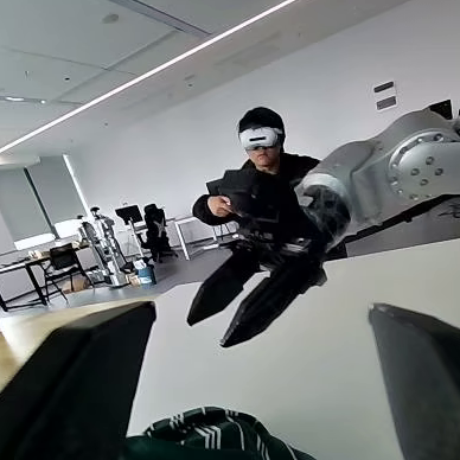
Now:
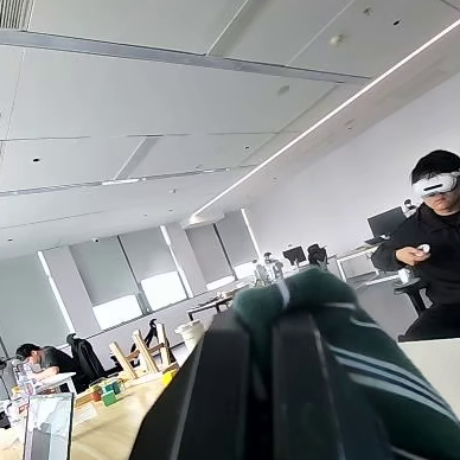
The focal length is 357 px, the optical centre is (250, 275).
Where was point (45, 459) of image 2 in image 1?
out of view
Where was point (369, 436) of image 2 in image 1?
on the gripper
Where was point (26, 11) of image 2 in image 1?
out of view
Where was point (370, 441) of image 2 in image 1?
on the gripper
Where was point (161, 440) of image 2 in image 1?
on the gripper
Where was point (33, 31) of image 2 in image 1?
out of view
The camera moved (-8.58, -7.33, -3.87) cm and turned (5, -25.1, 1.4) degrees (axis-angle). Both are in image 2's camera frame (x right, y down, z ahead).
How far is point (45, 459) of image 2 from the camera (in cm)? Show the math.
Match in image 1: out of view, so can't triangulate
Estimated depth ~ 67.5 cm
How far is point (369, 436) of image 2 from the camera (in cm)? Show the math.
Match in image 1: it moves with the camera, so can't triangulate
Estimated depth ~ 5.9 cm
